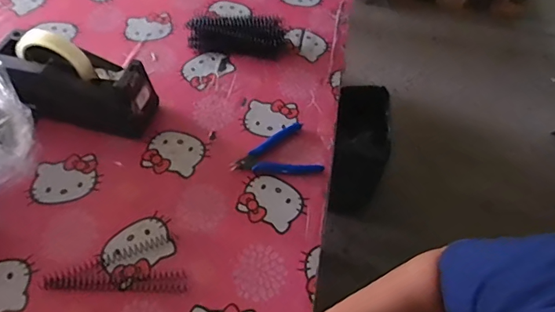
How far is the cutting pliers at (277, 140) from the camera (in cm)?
61.5
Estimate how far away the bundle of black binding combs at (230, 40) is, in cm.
74.2
